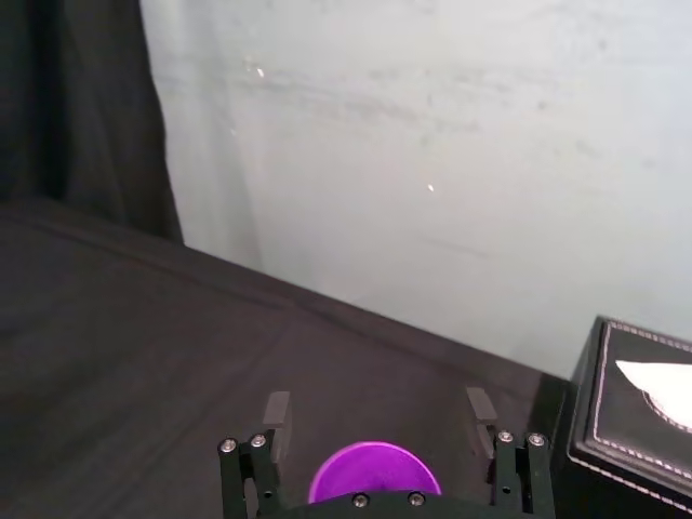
est. distance the purple cup at pixel 375,473 to the point at 140,244 = 489 millimetres
depth reading for the purple cup at pixel 375,473 = 234 millimetres
depth at the point at 611,461 = 217 millimetres
nearer of the point at 140,244 and the point at 301,267 = the point at 140,244
the point at 41,371 distance to camera = 392 millimetres
Distance (the point at 270,39, the point at 611,461) = 693 millimetres
the point at 551,226 z distance from camera = 581 millimetres
depth reading for the point at 270,39 = 667 millimetres
